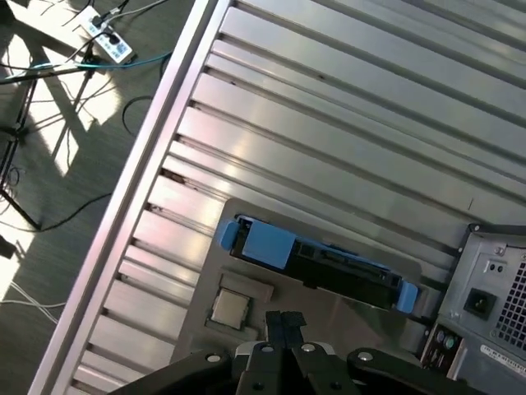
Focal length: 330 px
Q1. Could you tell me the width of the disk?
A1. Around 0.025 meters

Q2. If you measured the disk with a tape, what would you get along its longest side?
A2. Around 0.112 meters

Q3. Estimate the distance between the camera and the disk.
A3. Around 0.191 meters

